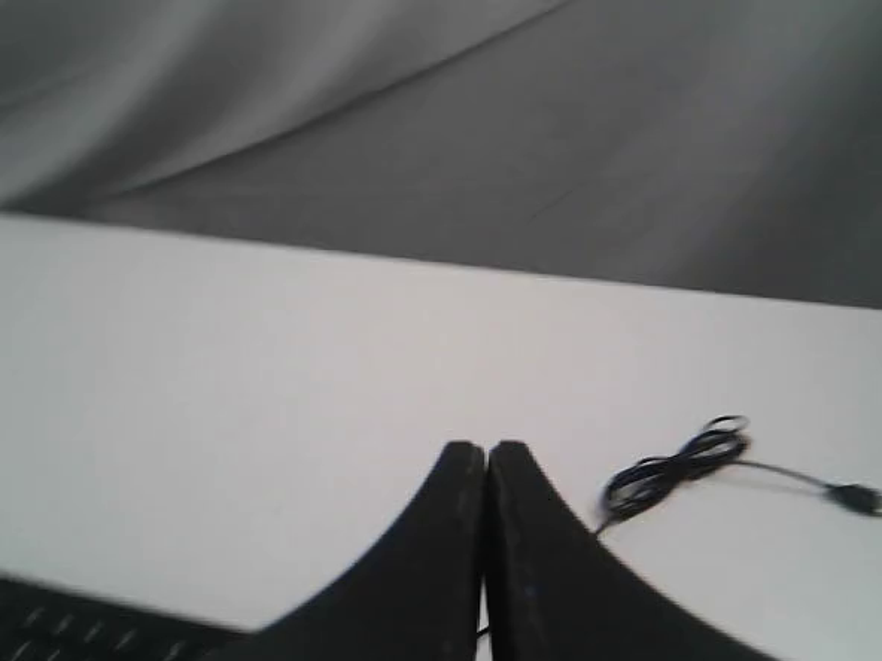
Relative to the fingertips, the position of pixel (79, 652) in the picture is lower.
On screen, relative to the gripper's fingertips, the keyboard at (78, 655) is lower.
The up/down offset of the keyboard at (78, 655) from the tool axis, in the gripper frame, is 207 mm down.
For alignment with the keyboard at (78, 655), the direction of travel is left.
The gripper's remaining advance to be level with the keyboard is 189 mm.
